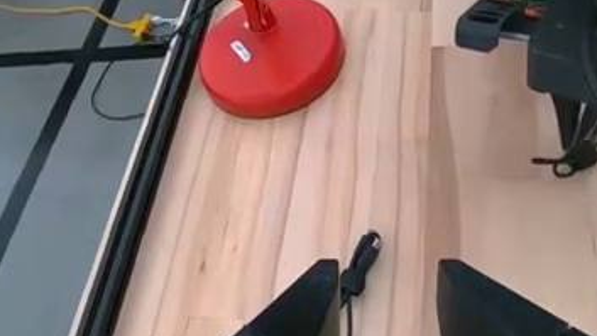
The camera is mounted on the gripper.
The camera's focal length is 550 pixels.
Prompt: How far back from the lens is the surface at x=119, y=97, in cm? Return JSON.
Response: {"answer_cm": 190.1}

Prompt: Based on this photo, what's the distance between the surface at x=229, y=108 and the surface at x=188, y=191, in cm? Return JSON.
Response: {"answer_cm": 9.1}

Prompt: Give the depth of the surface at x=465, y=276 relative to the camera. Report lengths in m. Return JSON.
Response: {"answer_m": 0.094}

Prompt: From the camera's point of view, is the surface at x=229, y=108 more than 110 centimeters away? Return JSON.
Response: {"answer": false}

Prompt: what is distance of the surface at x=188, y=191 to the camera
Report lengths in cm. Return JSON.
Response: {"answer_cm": 50.9}

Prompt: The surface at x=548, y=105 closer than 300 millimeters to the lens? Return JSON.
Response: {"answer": false}

